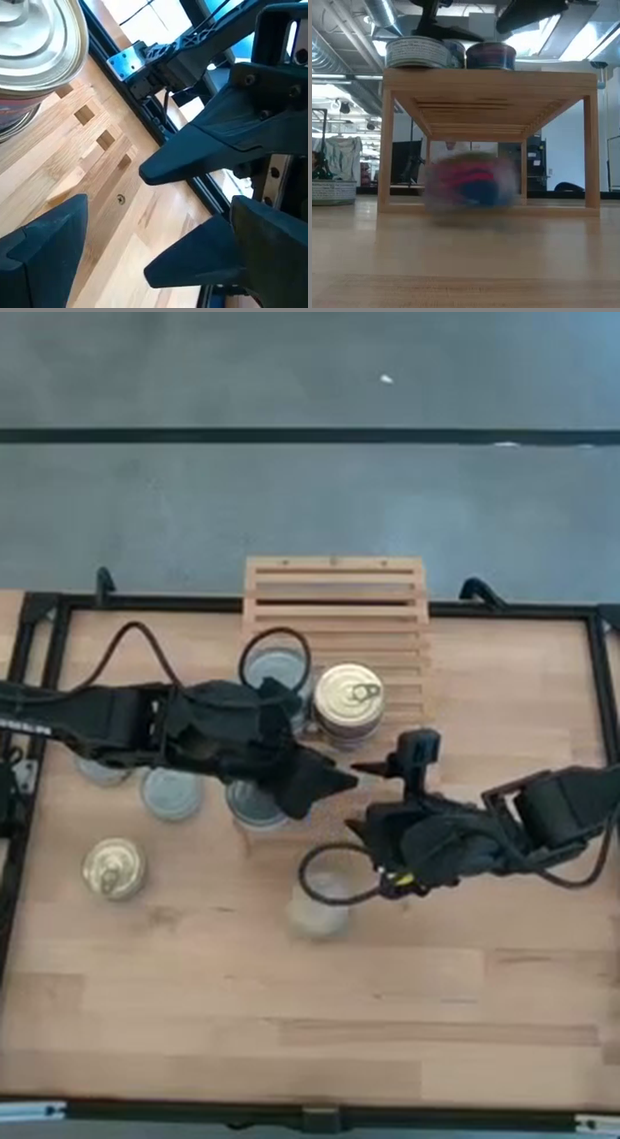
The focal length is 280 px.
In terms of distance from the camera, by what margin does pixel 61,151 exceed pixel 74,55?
around 6.8 centimetres

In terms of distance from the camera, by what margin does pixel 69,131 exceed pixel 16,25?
around 9.8 centimetres

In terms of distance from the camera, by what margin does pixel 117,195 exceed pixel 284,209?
around 4.0 centimetres

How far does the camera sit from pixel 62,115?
around 19.1 centimetres

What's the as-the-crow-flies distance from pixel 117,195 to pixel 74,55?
around 12.0 centimetres

